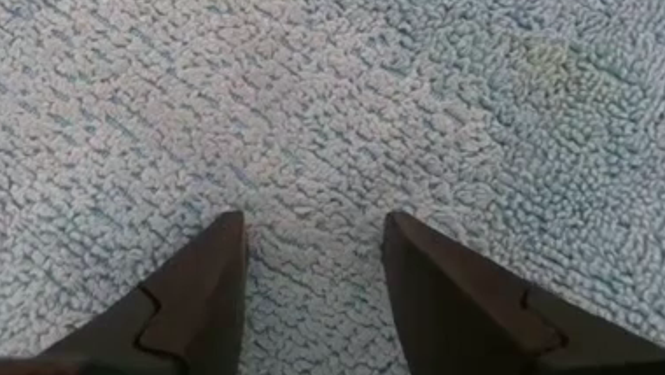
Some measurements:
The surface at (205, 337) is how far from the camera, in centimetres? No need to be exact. approx. 7cm
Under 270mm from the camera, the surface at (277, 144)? yes
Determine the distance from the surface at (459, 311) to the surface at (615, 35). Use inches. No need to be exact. approx. 3in
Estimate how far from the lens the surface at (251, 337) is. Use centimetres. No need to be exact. approx. 11cm
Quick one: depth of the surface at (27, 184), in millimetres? approx. 101mm
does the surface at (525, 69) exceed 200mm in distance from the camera no
